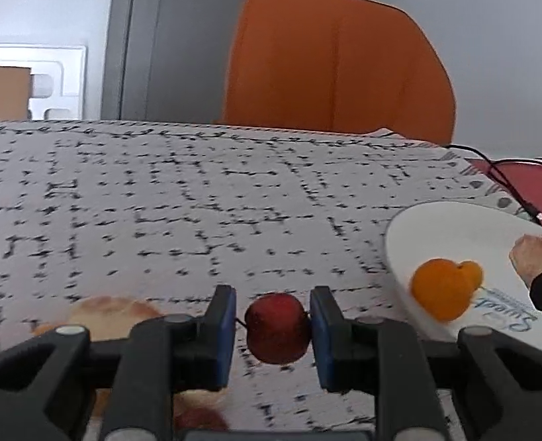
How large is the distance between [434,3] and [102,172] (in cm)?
125.4

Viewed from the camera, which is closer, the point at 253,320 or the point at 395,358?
the point at 395,358

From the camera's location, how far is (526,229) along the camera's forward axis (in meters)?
0.381

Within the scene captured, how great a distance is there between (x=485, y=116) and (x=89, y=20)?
4.158ft

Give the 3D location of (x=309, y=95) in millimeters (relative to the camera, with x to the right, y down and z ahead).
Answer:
(65, -212, 815)

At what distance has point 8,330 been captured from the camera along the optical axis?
22.9cm

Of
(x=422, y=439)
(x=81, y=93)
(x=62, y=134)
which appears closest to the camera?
(x=422, y=439)

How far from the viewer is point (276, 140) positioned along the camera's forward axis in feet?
1.762

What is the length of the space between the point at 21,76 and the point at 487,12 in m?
1.438

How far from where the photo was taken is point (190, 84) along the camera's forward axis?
1.692m

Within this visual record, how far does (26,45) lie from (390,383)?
67.10 inches

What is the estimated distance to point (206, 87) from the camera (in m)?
1.716

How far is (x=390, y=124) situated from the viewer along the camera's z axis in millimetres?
890

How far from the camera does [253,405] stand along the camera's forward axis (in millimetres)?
232

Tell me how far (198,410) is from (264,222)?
0.630 feet

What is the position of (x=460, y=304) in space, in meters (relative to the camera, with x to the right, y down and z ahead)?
(0.117, 0.054, 0.289)

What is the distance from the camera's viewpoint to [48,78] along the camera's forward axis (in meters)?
1.502

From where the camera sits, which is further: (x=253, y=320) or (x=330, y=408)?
(x=330, y=408)

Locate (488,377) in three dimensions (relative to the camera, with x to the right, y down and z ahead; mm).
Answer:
(37, 28, 77)

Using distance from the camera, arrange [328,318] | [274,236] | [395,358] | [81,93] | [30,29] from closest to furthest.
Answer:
[395,358] → [328,318] → [274,236] → [30,29] → [81,93]

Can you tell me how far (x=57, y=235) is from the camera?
1.015 ft

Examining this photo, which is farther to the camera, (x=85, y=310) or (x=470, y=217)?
(x=470, y=217)

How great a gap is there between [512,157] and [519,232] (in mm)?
813
